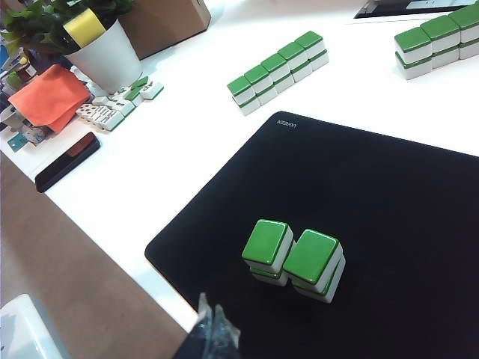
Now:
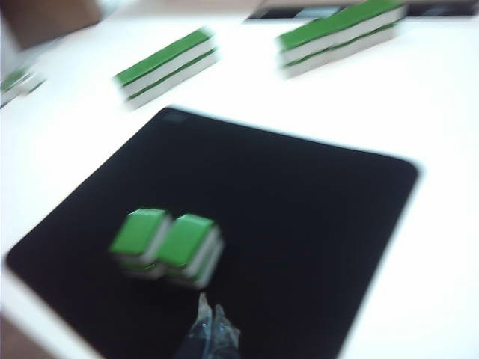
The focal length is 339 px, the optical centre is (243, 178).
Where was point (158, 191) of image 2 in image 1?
[274, 199]
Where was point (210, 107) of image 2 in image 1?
[322, 113]
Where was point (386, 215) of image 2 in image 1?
out of view
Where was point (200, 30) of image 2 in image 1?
[308, 33]
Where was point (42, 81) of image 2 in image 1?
[161, 89]
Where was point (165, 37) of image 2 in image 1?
[271, 40]
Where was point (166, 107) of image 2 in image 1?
[277, 113]
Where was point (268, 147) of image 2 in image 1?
[389, 158]
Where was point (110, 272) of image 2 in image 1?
[236, 274]
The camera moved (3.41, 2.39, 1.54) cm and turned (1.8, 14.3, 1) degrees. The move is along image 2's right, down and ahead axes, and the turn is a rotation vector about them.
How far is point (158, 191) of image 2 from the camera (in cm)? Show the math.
In image 1: (274, 199)
Lens distortion: small
Without the rotation = (274, 199) rotated by (-1.8, -14.3, -1) degrees = (189, 210)
Disparity in x = 189 - 158 = 31 px
Pixels from centre = 189 - 243 = -54 px
Depth = (focal length * move right - pixels from centre * move ahead) / disparity = (339 * 3.41 - (-54) * 1.54) / 31 = (1155.99 - (-83.16)) / 31 = 1239.15 / 31 = 40.0 cm
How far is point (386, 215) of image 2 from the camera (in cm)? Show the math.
In image 1: out of view, so can't triangulate
Estimated depth: about 29.9 cm
